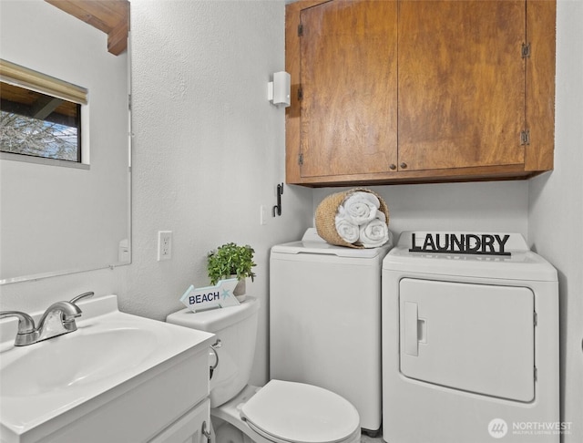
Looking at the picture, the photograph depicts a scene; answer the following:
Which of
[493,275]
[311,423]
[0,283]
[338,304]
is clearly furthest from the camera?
[338,304]

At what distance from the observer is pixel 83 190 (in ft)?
3.49

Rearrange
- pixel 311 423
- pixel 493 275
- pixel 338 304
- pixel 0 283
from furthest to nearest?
pixel 338 304 > pixel 493 275 > pixel 311 423 > pixel 0 283

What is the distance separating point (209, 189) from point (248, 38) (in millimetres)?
903

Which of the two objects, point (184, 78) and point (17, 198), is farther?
point (184, 78)

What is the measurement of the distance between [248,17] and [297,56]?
43cm

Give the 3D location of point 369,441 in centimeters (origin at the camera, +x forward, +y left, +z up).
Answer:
(173, -40, -114)

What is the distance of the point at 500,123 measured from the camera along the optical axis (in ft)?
5.52

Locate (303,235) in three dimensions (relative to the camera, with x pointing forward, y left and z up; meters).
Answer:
(2.40, -0.09, -0.10)

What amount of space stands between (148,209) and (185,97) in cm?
51

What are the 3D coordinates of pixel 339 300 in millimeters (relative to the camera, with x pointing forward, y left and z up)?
(1762, -253, -416)

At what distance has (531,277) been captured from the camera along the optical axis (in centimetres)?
140

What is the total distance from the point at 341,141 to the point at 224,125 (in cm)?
76

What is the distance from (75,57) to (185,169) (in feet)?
1.72

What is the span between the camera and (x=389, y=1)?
189 cm

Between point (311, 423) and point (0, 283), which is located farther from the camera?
point (311, 423)

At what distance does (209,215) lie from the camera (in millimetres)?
1541

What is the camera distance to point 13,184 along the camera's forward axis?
35.1 inches

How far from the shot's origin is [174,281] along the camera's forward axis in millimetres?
1370

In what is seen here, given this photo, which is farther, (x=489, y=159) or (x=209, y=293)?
(x=489, y=159)

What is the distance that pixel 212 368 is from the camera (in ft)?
4.05

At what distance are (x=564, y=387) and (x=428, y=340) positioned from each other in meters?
0.54

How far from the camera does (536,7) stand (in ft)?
5.19
